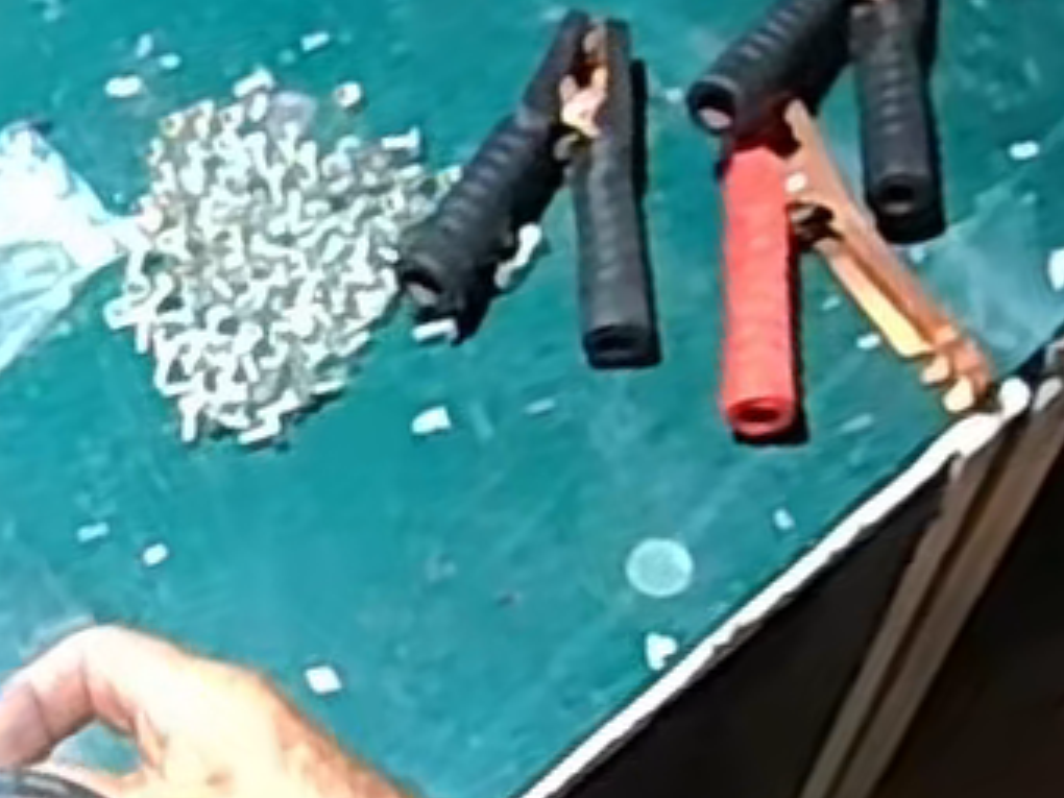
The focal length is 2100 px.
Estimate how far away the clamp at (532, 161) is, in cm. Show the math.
Edges: (598, 17), (598, 369)
Real span ≈ 12.3 cm
Apparent span = 369 - 17 = 352 px
Depth = focal length × real span / apparent span = 2100 × 12.3 / 352 = 73.4 cm
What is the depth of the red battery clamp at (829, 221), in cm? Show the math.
Edges: (794, 104), (794, 439)
Real span ≈ 11.5 cm
Apparent span = 439 - 104 = 335 px
Depth = focal length × real span / apparent span = 2100 × 11.5 / 335 = 72.1 cm
